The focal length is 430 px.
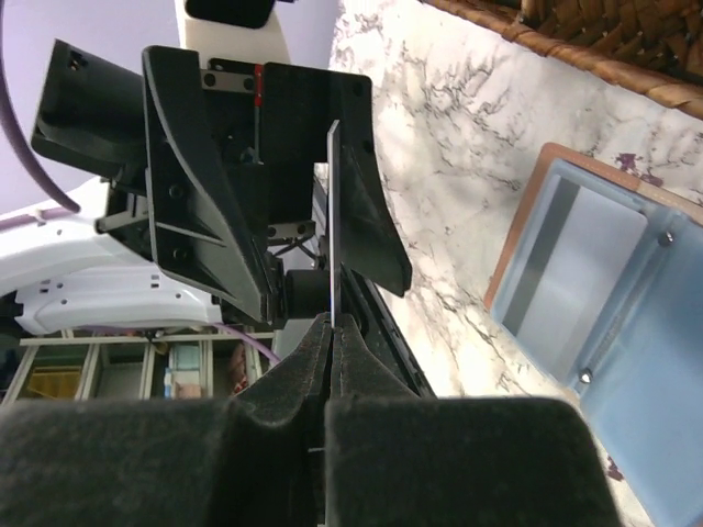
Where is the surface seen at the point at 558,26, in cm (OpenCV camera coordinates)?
(6.7, -7.9, 14.0)

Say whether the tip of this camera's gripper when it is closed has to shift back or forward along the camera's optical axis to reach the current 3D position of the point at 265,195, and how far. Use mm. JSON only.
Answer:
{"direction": "forward", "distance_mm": 85}

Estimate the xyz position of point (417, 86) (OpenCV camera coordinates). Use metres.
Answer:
(0.054, -0.153, 0.365)

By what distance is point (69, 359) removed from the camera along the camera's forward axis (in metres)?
2.578

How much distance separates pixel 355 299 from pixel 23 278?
0.313 m

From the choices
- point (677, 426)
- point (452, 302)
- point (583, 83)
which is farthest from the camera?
point (452, 302)

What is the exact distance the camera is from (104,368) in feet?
8.630

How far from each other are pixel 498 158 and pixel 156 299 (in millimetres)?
362

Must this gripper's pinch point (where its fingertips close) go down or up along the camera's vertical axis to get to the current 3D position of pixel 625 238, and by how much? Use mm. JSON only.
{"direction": "up", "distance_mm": 31}

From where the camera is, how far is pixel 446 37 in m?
0.322

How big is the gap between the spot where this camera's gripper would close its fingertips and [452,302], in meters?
0.182

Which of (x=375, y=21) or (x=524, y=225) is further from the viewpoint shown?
(x=375, y=21)

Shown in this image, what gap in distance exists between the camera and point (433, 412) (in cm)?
3.3

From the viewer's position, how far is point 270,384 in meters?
0.085

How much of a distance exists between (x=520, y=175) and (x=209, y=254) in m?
0.176

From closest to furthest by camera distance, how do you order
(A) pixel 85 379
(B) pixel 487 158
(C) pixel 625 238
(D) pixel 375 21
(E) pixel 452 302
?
(C) pixel 625 238, (B) pixel 487 158, (E) pixel 452 302, (D) pixel 375 21, (A) pixel 85 379

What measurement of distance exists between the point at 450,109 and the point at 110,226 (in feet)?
0.882

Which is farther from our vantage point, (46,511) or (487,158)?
(487,158)

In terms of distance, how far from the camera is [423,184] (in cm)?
35.5

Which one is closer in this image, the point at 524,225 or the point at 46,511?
the point at 46,511

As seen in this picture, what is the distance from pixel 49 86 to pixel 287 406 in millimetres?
245

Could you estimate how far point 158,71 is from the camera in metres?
0.175

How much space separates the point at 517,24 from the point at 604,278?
0.108 m

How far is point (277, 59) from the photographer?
0.735 feet

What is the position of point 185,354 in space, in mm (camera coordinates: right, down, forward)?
(-1065, 549, 2690)

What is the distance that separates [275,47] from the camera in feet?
0.728

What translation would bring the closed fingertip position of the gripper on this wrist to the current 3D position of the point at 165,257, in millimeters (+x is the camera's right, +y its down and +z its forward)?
(-83, -24, 52)
